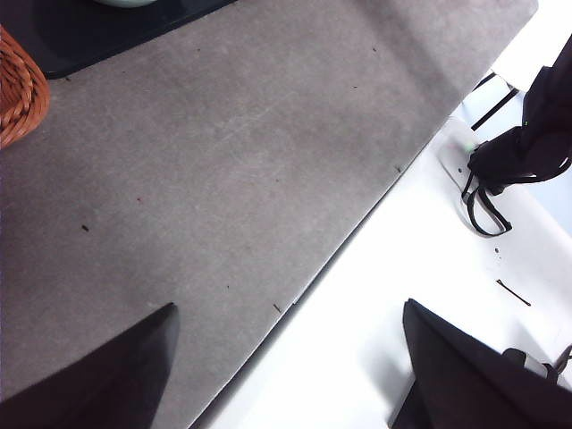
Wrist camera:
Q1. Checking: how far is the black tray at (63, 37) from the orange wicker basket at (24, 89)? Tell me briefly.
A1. Best guess: 0.107 m.

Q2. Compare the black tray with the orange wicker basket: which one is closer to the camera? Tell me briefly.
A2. The orange wicker basket, by the look of it.

